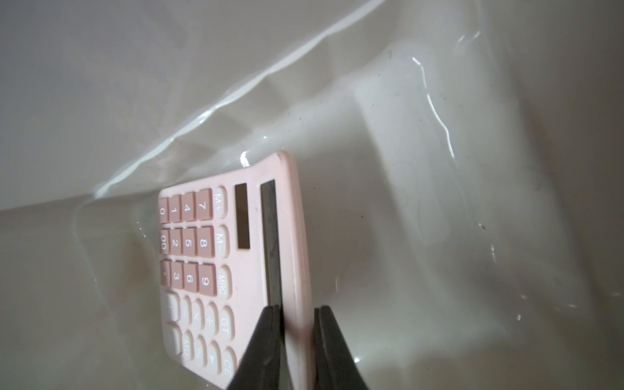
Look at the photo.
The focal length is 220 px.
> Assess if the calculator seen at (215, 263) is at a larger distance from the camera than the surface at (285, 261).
Yes.
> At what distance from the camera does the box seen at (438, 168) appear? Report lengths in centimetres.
12.7 cm.
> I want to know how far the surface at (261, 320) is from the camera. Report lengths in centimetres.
7.6 cm.
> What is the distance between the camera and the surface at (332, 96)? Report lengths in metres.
0.137 m.
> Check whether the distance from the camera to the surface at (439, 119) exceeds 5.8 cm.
Yes.
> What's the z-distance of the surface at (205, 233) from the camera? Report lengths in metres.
0.136 m.
